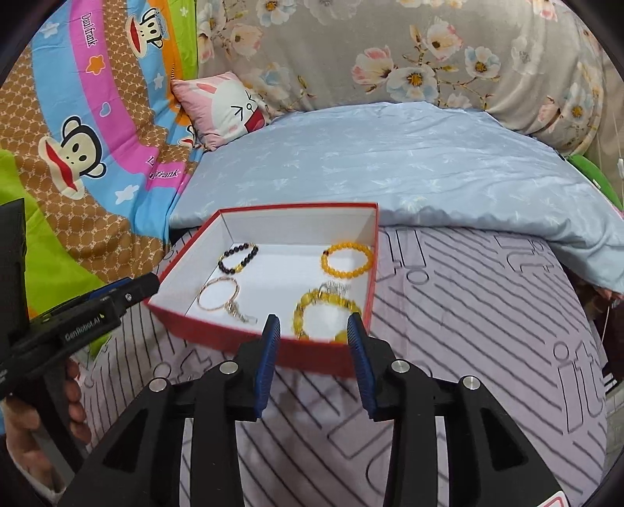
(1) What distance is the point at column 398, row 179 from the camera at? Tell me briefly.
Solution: Close to 36.6 centimeters.
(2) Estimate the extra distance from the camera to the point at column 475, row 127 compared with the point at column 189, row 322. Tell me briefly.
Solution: Approximately 43.5 centimeters.
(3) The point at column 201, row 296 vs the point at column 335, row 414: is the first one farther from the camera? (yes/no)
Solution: yes
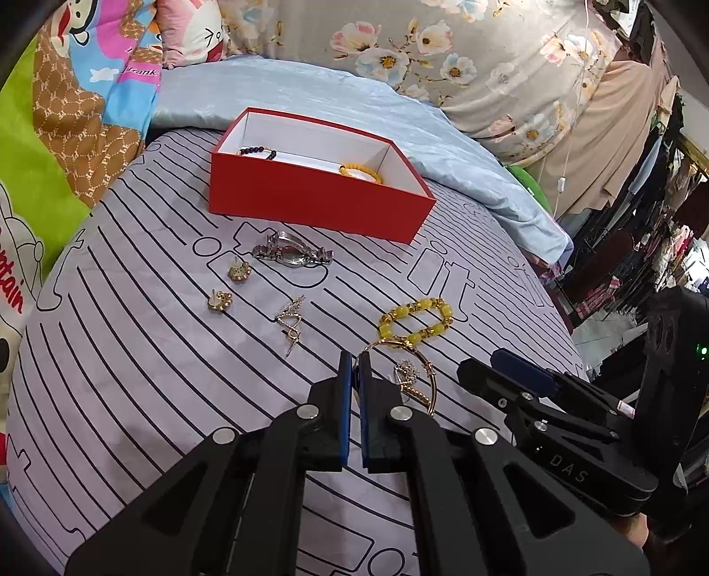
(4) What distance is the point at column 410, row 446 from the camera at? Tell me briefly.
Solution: Close to 6.6 centimeters.
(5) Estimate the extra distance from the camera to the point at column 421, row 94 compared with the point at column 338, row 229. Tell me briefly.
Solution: Approximately 72.3 centimeters.
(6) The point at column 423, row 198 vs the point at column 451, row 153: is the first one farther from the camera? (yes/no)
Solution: no
